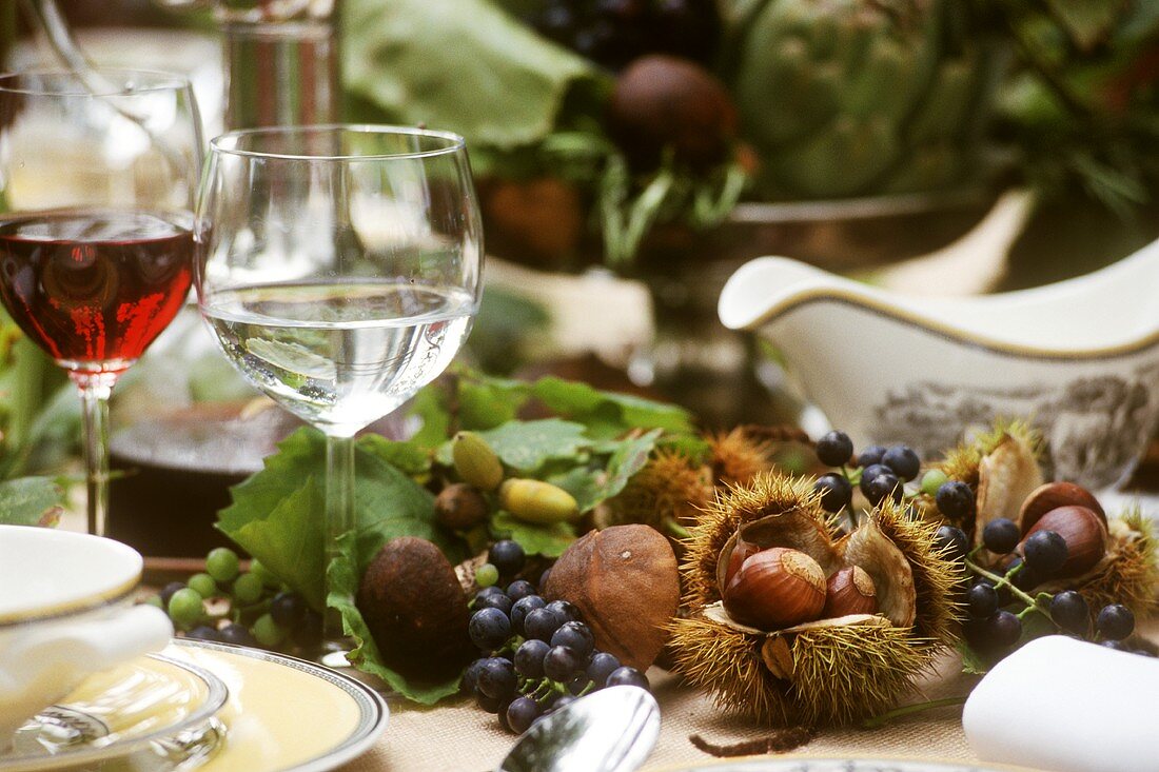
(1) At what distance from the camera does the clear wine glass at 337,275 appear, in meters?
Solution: 0.625m
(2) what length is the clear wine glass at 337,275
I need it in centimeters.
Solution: 15.0cm
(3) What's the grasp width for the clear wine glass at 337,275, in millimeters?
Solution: 84mm
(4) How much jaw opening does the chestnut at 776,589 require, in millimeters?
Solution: 28mm
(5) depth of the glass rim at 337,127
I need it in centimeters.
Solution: 65.2cm
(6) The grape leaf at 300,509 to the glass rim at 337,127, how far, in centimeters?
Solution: 11.9cm
